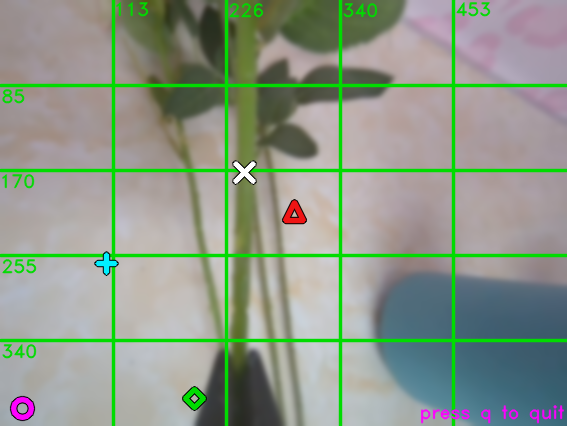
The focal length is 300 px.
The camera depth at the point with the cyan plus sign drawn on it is 182 mm.
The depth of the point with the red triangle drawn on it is 254 mm.
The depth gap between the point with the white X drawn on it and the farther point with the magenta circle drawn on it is 79 mm.
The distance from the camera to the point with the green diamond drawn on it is 198 mm.
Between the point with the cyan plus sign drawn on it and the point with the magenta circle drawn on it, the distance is 86 mm.
